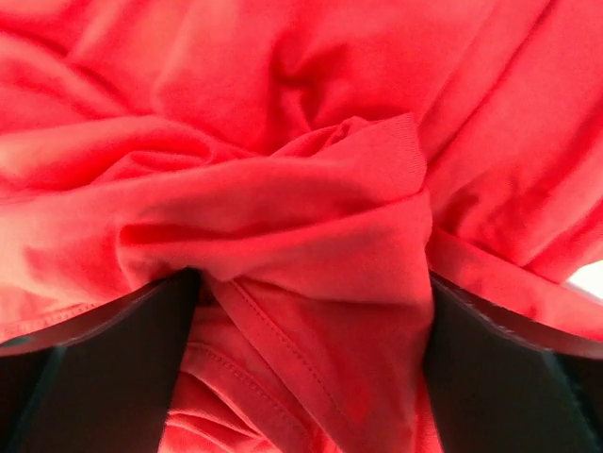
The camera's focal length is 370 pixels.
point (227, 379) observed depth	116 mm
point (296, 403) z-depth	116 mm
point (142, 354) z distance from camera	101 mm
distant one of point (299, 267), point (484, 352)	point (299, 267)
